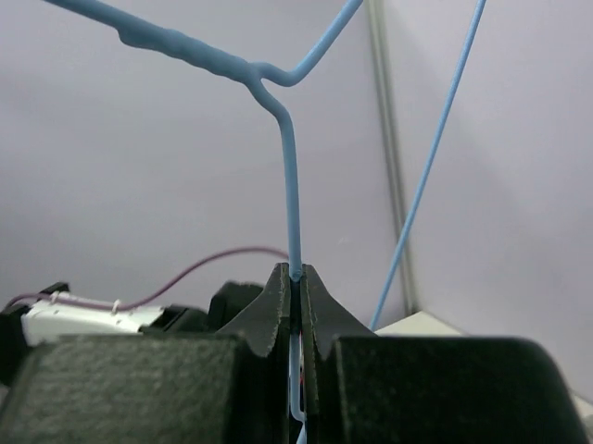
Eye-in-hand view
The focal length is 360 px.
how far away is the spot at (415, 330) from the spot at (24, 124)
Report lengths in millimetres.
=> 1034 millimetres
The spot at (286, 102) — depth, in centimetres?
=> 87.1 centimetres
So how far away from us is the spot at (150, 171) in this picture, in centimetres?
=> 78.2 centimetres
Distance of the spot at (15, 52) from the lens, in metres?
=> 0.661 metres
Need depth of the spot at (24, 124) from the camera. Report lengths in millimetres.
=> 684 millimetres
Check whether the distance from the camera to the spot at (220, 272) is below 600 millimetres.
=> no
